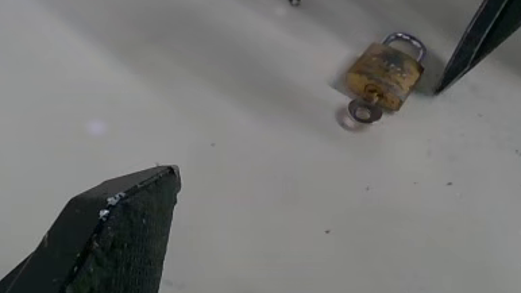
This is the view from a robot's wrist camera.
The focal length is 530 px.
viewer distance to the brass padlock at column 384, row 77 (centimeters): 19.6
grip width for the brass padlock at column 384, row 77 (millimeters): 24
